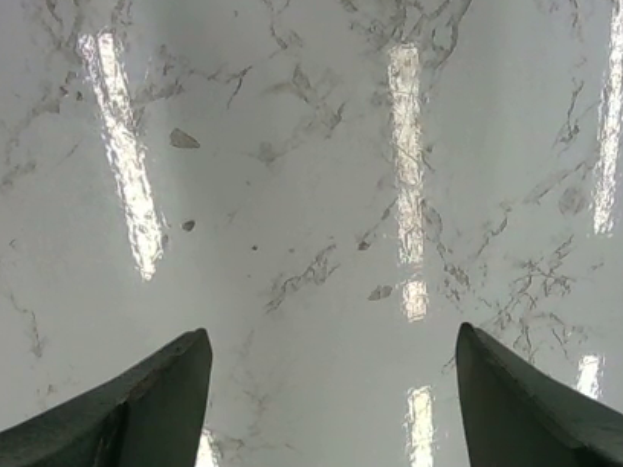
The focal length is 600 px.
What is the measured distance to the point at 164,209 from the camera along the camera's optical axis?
9.22 inches

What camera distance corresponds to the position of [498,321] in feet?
0.903

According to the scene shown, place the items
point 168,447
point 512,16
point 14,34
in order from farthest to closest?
point 512,16 > point 14,34 > point 168,447

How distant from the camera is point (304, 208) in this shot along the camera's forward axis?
0.793 feet

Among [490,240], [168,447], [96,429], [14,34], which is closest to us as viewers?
[96,429]

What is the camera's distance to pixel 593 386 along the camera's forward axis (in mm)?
299

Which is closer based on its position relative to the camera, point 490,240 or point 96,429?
point 96,429

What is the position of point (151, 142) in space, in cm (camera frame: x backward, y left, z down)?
(-22.5, 5.8, -3.3)

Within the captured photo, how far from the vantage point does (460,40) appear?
0.227m

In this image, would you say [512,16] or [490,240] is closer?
[512,16]

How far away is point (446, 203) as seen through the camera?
0.821 feet

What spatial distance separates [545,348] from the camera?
11.24 inches

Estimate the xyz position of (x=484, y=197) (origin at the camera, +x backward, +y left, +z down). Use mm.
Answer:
(-252, -73, -15)

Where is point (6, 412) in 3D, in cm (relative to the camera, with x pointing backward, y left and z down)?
(-25.6, 13.0, 7.7)

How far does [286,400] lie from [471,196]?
0.407ft

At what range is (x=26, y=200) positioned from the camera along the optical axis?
226mm

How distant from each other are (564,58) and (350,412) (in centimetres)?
18.1

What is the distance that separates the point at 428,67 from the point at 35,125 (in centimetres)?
14.4

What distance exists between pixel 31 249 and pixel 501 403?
19.1 cm

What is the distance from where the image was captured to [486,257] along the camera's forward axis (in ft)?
0.859

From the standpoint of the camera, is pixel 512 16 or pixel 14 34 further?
pixel 512 16

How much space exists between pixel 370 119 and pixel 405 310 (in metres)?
0.087

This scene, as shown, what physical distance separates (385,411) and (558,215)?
121mm
